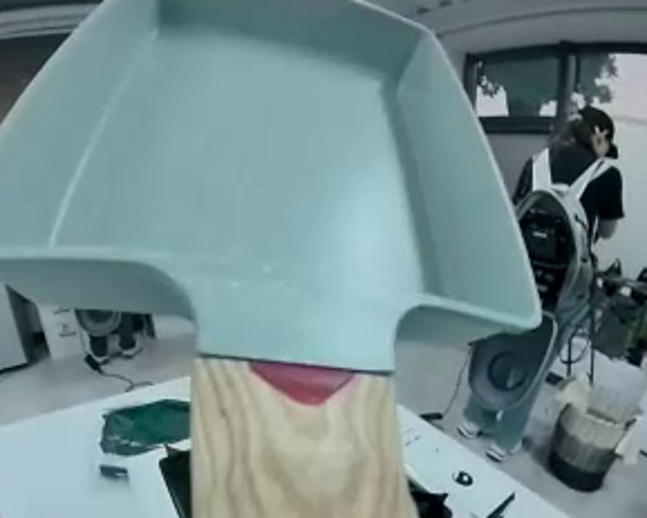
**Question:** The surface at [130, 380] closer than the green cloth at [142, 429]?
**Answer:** No.

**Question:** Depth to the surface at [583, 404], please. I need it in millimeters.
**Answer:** The camera is 1317 millimeters from the surface at [583, 404].

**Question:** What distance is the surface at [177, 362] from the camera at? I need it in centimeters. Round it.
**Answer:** It's about 217 centimeters away.

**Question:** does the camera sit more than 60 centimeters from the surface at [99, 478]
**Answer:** No.

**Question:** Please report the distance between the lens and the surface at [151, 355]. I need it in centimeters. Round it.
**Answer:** It's 225 centimeters away.

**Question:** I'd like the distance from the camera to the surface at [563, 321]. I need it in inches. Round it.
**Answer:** Its depth is about 48 inches.

